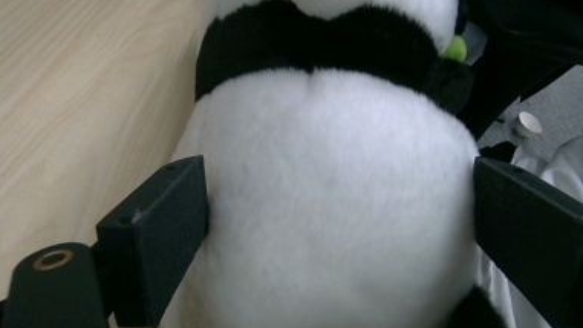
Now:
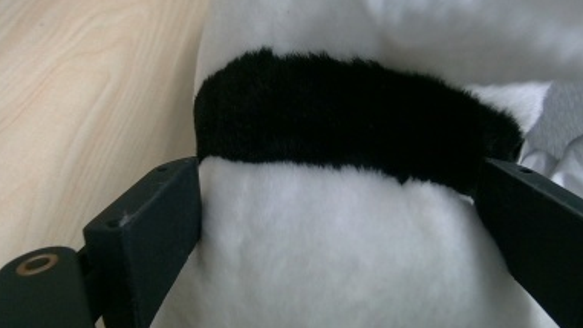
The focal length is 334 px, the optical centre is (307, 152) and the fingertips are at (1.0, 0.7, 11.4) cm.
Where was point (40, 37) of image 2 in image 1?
[97, 44]
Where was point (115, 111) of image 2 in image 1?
[158, 103]
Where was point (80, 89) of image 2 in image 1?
[129, 86]
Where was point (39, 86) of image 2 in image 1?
[96, 83]
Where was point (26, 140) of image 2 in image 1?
[87, 124]
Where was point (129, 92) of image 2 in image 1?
[169, 89]
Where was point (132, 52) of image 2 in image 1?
[171, 57]
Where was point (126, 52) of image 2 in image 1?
[166, 57]
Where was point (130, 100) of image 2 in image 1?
[170, 95]
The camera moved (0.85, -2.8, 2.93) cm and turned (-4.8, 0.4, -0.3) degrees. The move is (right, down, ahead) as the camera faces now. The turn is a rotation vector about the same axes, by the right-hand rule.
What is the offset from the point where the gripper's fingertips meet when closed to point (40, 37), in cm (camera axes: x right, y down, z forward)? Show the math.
Same point in image 1: (97, 44)
Lens distortion: small
With the camera's turn undone = (97, 44) rotated by (4.8, -0.4, 0.3) degrees = (88, 10)
Disparity in x = 88 - 40 = 48 px
Pixels from centre = 88 - 307 = -219 px
Depth = (focal length * move right - pixels from centre * move ahead) / disparity = (334 * 0.85 - (-219) * 2.93) / 48 = (283.9 - (-641.67)) / 48 = 925.57 / 48 = 19.3 cm
Right of the camera ≈ -15.6 cm
Down from the camera ≈ -6.7 cm
Offset = (right, down, depth) - fingertips = (-15.6, -6.7, 19.3) - (1.0, 0.7, 11.4) = (-16.6, -7.4, 7.9) cm
Between the fingers? no
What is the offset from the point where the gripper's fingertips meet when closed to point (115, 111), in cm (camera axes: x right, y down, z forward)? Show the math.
Same point in image 1: (158, 103)
Lens distortion: small
With the camera's turn undone = (158, 103) rotated by (4.8, -0.4, 0.3) degrees = (153, 73)
Disparity in x = 153 - 115 = 38 px
Pixels from centre = 153 - 307 = -154 px
Depth = (focal length * move right - pixels from centre * move ahead) / disparity = (334 * 0.85 - (-154) * 2.93) / 38 = (283.9 - (-451.22)) / 38 = 735.12 / 38 = 19.3 cm
Right of the camera = (x - centre x) * depth / focal length = (115 - 307) * 19.3 / 334 = -11.1 cm
Down from the camera = (y - centre y) * depth / focal length = (111 - 152) * 19.3 / 334 = -2.4 cm
Offset = (right, down, depth) - fingertips = (-11.1, -2.4, 19.3) - (1.0, 0.7, 11.4) = (-12.1, -3.1, 7.9) cm
Between the fingers? no
